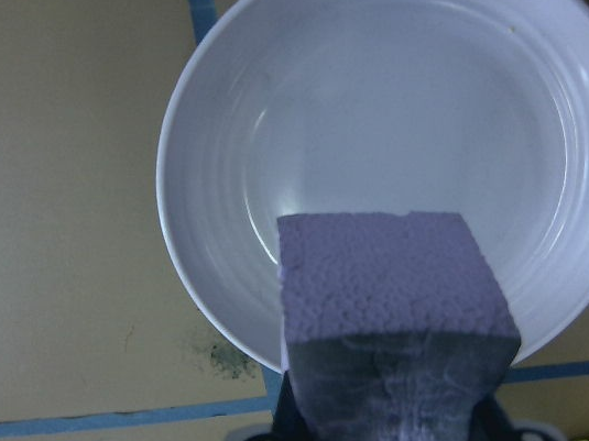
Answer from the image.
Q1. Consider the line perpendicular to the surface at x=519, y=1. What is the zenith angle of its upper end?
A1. Roughly 41°.

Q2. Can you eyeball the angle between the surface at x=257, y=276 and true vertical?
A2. Roughly 65°.

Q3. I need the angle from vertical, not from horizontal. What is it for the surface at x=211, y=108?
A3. Roughly 50°.

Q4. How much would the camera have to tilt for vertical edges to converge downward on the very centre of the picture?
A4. Roughly 24°.

